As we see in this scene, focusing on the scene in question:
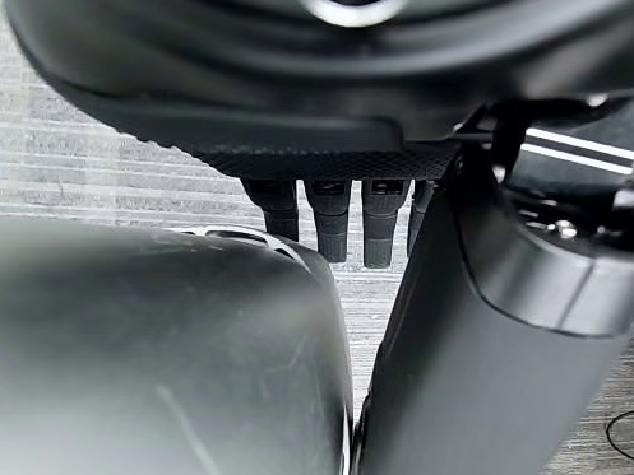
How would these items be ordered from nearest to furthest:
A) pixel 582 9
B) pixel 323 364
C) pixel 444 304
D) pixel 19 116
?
pixel 582 9 < pixel 444 304 < pixel 323 364 < pixel 19 116

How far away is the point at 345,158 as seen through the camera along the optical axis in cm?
8.8

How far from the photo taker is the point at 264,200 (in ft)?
0.469

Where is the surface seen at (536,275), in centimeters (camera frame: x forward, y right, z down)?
(5.2, 3.1, 0.5)

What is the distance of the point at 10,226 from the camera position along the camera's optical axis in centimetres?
7.2

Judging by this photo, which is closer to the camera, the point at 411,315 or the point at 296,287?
the point at 411,315

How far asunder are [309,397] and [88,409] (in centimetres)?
4.3

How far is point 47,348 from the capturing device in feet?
0.188

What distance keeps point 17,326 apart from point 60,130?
0.595 meters

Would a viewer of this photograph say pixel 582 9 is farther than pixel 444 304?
No

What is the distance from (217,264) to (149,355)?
24 millimetres

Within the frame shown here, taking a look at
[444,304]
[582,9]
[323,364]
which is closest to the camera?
[582,9]

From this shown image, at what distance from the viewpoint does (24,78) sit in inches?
21.51

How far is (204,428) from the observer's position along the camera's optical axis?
0.065m

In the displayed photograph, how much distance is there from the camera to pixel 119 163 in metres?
0.566

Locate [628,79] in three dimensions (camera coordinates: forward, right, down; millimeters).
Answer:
(46, 40, -20)

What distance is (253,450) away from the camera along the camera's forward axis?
7.1 cm

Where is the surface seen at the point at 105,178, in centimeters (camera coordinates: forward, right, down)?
(56.4, -28.2, -7.8)

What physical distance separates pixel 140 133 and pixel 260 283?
0.036 meters

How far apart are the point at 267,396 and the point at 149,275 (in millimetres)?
31

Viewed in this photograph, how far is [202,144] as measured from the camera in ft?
0.238

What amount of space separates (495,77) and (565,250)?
2.5 cm

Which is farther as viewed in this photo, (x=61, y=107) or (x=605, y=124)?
(x=61, y=107)
